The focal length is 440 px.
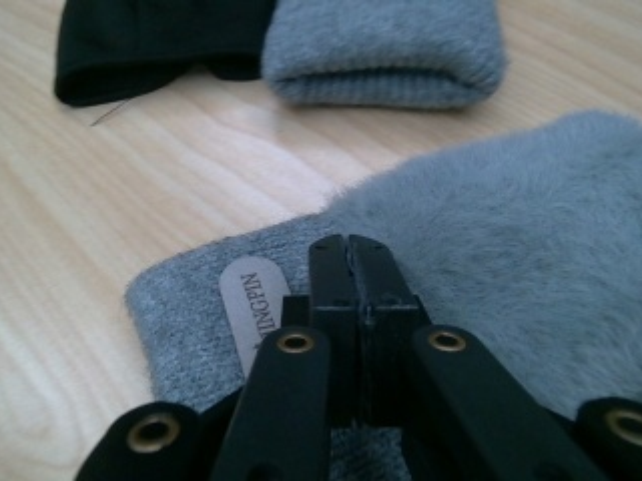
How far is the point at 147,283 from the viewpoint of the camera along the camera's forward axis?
0.417ft

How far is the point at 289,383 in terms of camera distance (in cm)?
6.0

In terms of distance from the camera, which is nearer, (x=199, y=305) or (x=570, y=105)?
(x=199, y=305)

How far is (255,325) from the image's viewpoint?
0.340 feet

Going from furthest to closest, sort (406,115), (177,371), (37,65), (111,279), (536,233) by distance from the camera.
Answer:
(37,65)
(406,115)
(111,279)
(536,233)
(177,371)

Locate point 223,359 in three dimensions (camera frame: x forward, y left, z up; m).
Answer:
(0.099, 0.022, -0.027)

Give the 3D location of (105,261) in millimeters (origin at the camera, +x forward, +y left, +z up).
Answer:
(146, 74, -7)

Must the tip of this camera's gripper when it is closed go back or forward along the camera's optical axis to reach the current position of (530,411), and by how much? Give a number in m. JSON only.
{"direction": "back", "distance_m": 0.058}

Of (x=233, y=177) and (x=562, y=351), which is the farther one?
(x=233, y=177)

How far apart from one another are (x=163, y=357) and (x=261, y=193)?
73 mm

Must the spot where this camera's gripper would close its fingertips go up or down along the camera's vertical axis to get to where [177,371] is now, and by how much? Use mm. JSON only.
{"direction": "down", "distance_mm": 23}

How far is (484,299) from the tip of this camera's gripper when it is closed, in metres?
0.038

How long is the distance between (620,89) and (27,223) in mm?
232

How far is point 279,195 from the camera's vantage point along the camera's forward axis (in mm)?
156

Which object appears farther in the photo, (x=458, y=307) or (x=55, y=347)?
(x=55, y=347)

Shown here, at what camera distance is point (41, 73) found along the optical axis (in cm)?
18.8

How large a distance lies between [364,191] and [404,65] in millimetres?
46

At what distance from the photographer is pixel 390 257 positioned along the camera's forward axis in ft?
0.313

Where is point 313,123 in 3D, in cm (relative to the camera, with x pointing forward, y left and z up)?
(17.0, 0.3, 4.6)

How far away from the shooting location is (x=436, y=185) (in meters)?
0.141

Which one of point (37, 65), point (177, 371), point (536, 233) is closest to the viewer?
point (177, 371)

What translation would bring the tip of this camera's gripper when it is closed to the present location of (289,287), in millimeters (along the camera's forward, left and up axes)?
(2, 14, -6)

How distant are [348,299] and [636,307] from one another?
7.3 centimetres

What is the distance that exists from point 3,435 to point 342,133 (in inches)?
5.80

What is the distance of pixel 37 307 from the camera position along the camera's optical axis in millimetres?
140

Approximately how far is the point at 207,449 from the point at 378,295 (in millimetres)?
39

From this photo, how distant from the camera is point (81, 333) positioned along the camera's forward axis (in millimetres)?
136
